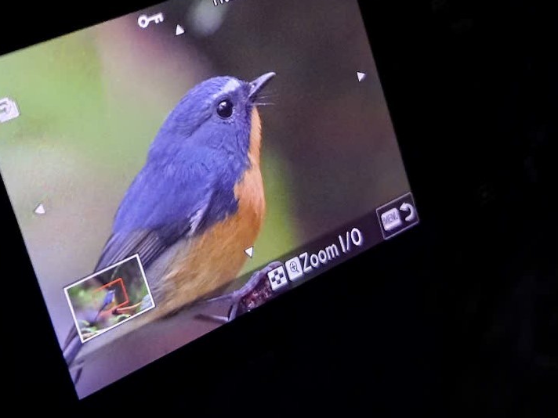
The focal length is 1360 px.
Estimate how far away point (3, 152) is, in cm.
21.0
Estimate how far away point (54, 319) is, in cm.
21.4
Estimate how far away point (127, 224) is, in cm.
21.8
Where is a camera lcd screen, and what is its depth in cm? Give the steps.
Position in the image: (194, 160)
Edge pixels: (12, 323), (367, 41)
Span in pixels = sqrt((367 - 12)**2 + (323 - 41)**2) = 453 px
Physical span ~ 7.4 cm
Distance = focal length * physical span / span in pixels = 1360 * 7.4 / 453 = 22.2 cm
